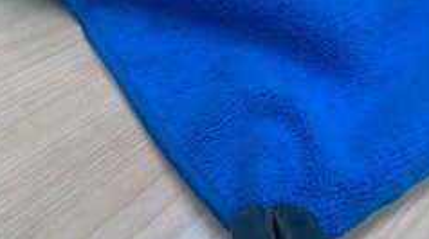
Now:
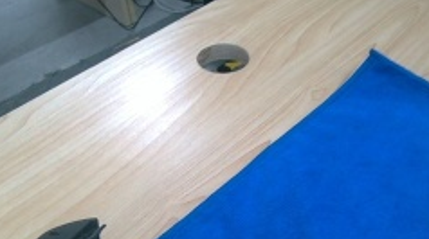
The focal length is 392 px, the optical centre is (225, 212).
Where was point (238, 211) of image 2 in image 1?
out of view
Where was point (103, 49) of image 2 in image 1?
out of view
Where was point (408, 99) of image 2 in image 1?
out of view
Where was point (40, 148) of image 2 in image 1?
out of view
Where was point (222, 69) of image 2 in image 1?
out of view
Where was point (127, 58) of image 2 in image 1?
out of view
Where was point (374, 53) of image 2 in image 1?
out of view
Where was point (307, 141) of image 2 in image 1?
out of view
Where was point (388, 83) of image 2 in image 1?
out of view
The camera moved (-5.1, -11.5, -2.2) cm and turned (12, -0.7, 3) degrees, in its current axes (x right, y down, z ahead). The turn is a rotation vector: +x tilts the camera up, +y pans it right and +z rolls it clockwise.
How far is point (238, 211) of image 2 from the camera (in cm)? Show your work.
Same point in image 1: out of view, so can't triangulate
Estimated depth ≈ 25.9 cm
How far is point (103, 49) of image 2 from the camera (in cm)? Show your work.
Same point in image 1: out of view, so can't triangulate
Estimated depth ≈ 143.0 cm
